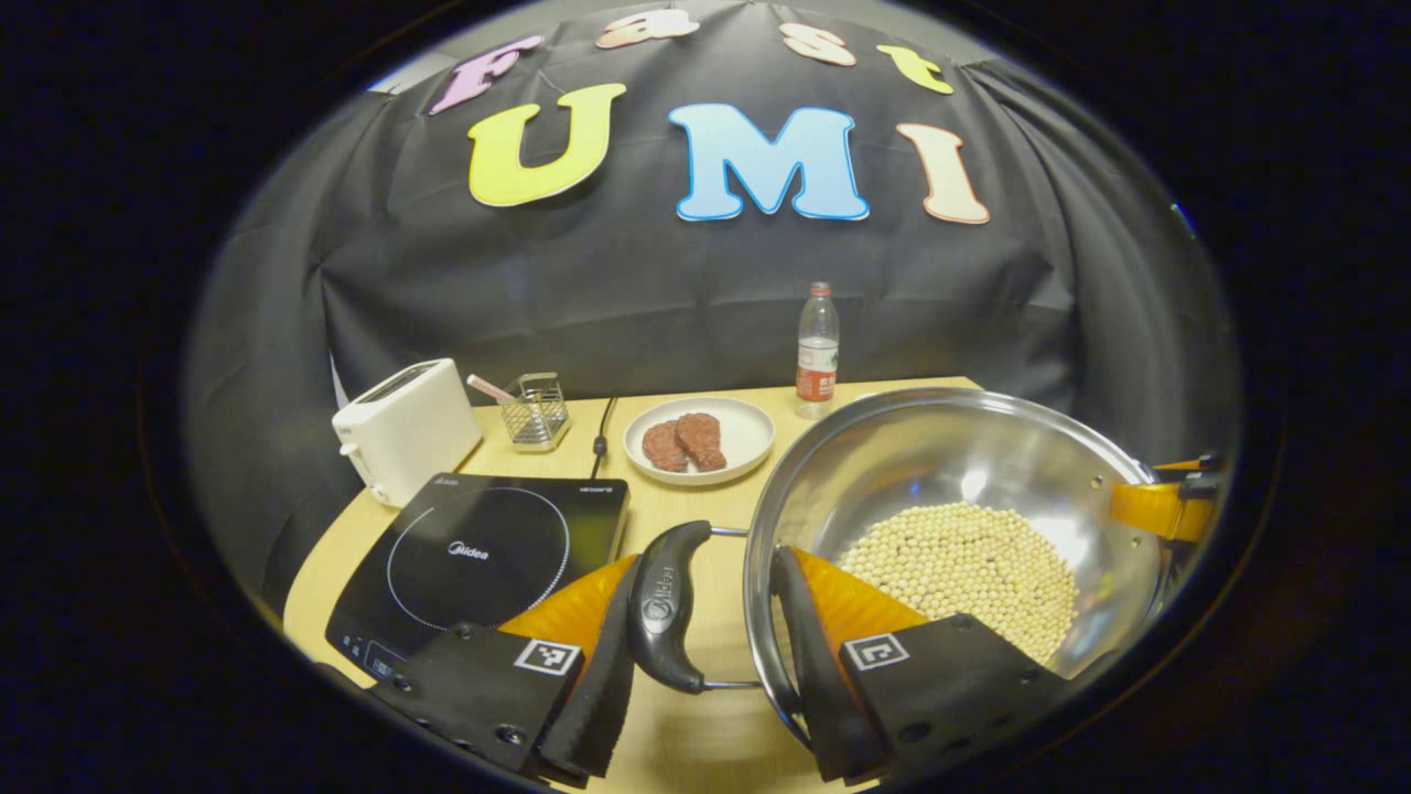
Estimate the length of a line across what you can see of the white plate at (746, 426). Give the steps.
Actual size: about 20.8 cm
Edges: (623, 441), (773, 441)
Size in the image = 773 - 623 = 150 px
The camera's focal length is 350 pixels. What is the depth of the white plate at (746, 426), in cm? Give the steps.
Depth = focal length * actual size / size in the image = 350 * 20.8 / 150 = 48.5 cm
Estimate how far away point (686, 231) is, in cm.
53.6
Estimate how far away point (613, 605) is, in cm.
9.5
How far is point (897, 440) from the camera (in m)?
0.202
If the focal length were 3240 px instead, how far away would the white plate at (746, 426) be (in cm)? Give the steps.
Depth = focal length * actual size / size in the image = 3240 * 20.8 / 150 = 449.3 cm
